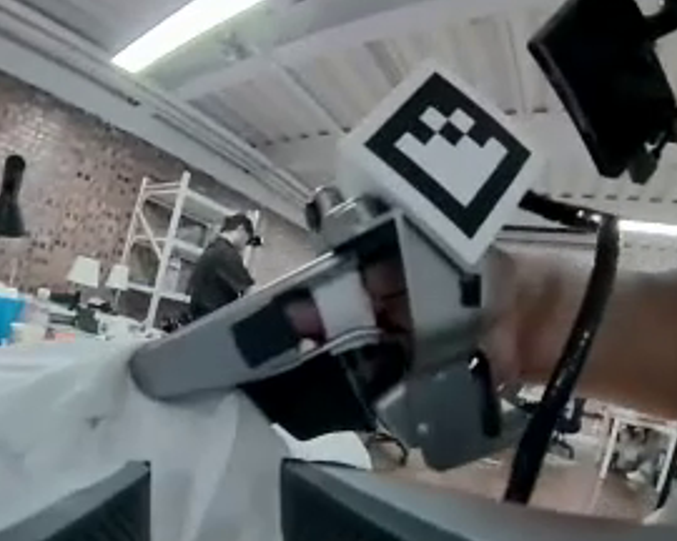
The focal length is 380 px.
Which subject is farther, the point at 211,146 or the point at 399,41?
the point at 211,146

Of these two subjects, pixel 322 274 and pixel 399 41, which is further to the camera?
pixel 399 41

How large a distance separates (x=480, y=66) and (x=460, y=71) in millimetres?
156

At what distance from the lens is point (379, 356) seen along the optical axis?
16.7 centimetres

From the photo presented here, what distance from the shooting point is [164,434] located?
14.0cm

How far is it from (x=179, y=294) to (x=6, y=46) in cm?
243.8

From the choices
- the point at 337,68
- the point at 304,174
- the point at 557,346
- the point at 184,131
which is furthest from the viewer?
the point at 304,174

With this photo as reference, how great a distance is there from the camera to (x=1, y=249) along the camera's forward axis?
199.6 centimetres

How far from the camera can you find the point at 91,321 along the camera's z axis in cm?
185.4

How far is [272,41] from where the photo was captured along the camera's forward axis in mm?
2218

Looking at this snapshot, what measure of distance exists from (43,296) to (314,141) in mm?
3460

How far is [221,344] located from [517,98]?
11.164ft

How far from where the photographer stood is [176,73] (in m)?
2.70

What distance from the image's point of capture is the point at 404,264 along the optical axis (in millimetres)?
133

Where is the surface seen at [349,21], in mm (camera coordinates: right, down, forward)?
(135, -1367, 1959)

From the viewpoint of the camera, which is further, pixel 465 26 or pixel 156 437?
pixel 465 26

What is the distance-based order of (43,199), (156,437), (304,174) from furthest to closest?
1. (304,174)
2. (43,199)
3. (156,437)

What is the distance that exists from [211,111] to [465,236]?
4.06m

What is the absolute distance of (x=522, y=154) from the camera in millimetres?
148

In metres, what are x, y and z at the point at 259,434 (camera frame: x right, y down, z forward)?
(-0.032, 0.074, 0.160)

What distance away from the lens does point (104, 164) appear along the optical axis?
271.5 centimetres

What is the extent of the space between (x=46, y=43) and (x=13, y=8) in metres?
0.37

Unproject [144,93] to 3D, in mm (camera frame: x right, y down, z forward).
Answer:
(-1479, -1476, 2632)
